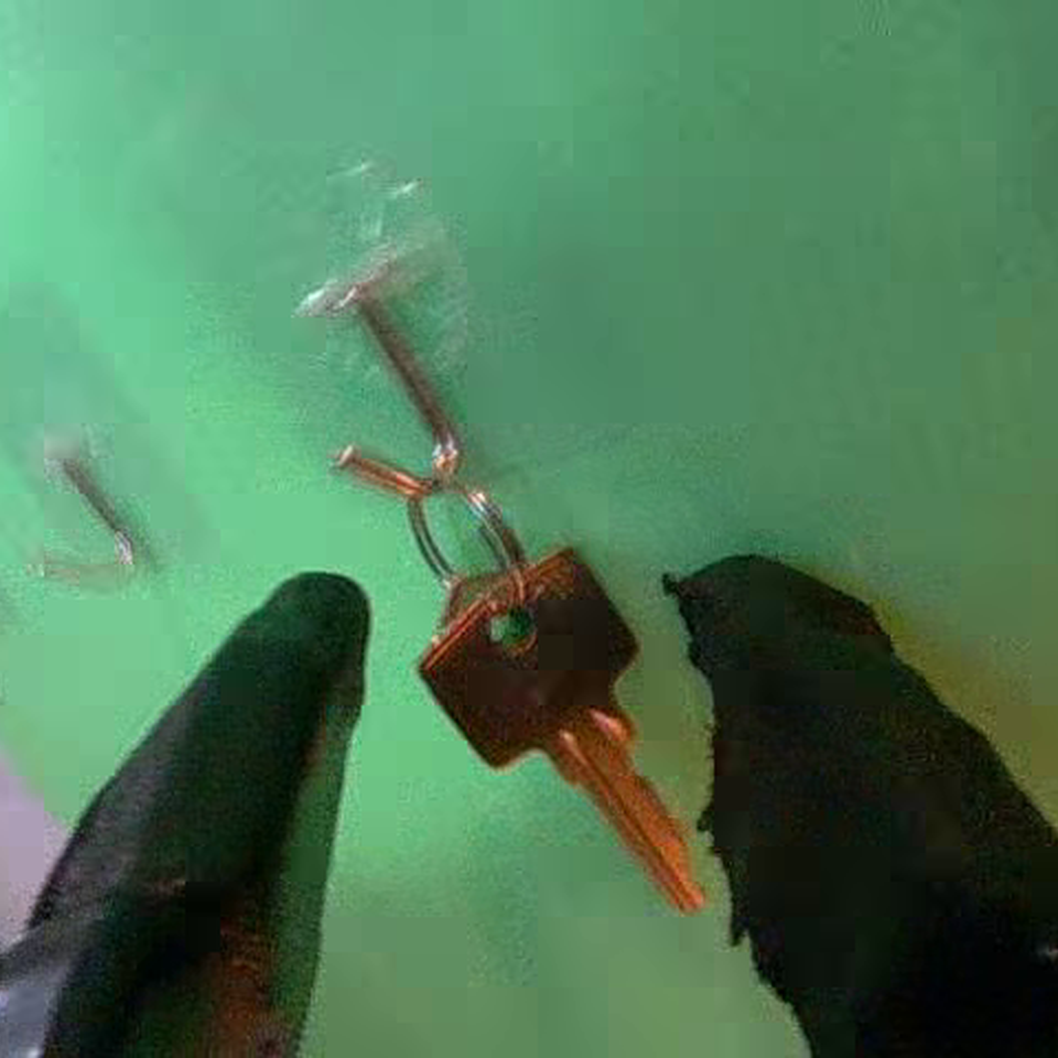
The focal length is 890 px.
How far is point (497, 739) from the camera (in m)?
0.116
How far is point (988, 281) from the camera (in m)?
0.067
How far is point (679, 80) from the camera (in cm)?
7.0
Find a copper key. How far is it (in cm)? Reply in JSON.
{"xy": [534, 693], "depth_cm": 11.5}
